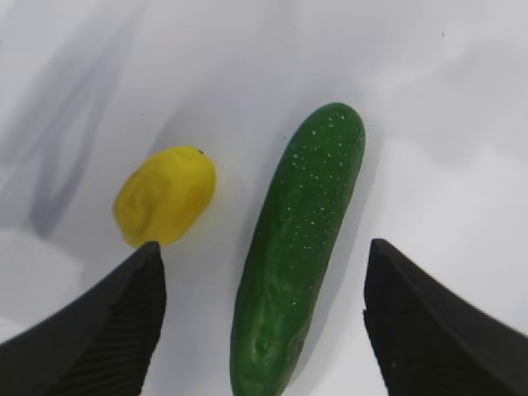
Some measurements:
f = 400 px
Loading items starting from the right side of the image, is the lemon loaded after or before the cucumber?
after
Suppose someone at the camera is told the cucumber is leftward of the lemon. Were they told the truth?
no
